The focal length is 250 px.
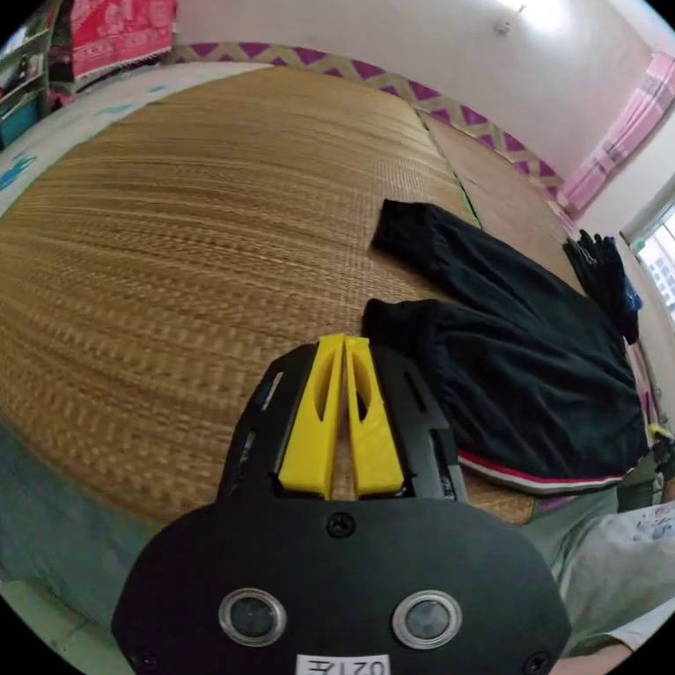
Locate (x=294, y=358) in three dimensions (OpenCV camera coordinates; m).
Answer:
(-0.019, 0.009, 0.105)

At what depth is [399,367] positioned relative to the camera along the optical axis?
3.92 inches

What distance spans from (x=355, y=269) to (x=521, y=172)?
197.5cm

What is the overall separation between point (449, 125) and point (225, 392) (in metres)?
1.92

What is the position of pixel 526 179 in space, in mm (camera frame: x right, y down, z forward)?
(1285, -1088, 1167)

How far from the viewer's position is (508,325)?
263 millimetres

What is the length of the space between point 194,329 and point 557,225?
144.5 centimetres

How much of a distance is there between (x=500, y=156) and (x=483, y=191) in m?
1.29

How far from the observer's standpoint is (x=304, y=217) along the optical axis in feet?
0.91

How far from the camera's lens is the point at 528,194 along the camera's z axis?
87.2cm

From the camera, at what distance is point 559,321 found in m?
0.36

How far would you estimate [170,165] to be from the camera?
0.27m

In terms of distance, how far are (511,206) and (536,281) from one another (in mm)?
455

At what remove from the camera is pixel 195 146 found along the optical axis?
1.009ft

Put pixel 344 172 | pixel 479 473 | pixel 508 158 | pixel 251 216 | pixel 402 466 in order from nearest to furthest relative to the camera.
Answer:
pixel 402 466 → pixel 479 473 → pixel 251 216 → pixel 344 172 → pixel 508 158

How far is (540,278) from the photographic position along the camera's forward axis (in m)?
0.37

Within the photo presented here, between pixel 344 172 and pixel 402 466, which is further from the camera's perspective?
pixel 344 172

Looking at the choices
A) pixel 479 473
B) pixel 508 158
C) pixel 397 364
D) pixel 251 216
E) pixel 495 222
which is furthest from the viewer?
pixel 508 158

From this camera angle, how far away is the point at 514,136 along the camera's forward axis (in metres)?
1.18

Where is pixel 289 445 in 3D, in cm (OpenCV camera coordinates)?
(-1.5, 3.3, 7.2)

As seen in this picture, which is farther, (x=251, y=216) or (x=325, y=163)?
(x=325, y=163)

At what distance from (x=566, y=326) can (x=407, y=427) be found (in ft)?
1.72

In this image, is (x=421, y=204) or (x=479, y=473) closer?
(x=479, y=473)
